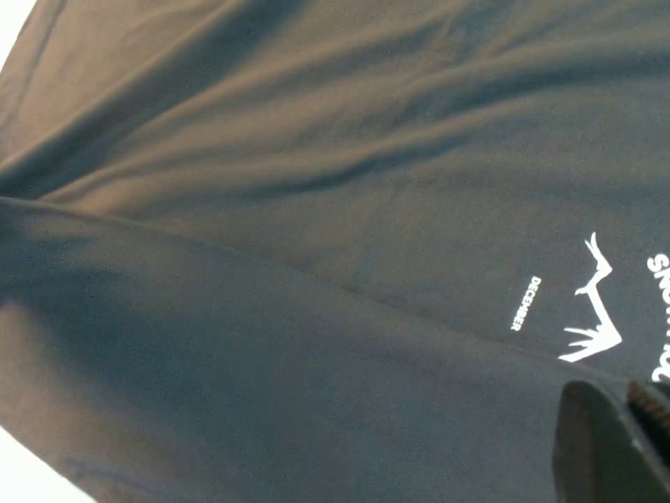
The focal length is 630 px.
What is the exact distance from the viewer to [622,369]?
288 mm

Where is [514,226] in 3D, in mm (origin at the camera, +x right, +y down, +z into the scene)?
(95, -13, 330)

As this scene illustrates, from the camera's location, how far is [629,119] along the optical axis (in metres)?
0.33

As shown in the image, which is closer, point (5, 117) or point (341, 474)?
point (341, 474)

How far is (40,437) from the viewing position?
0.39m

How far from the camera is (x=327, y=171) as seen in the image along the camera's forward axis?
14.92 inches

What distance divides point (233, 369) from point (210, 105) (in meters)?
0.18

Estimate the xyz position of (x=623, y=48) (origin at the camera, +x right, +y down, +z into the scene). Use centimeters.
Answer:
(15.9, -11.2, 34.0)

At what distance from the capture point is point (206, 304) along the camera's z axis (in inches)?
14.86

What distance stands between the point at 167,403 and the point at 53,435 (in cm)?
7.6

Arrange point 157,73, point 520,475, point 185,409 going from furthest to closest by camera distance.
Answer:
point 157,73 → point 185,409 → point 520,475

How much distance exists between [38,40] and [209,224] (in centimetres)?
24.3

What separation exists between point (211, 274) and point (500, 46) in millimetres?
216

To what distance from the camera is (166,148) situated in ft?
1.40

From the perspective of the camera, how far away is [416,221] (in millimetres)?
350

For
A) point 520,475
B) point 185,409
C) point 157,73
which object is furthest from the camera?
point 157,73

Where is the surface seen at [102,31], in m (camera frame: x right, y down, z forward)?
(-0.172, -0.164, 0.494)

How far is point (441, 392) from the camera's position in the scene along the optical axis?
0.31 m

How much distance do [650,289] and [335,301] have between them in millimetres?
162

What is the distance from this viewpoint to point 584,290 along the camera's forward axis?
0.31 metres

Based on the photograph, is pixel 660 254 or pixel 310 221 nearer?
pixel 660 254

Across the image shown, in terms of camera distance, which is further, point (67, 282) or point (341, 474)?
point (67, 282)
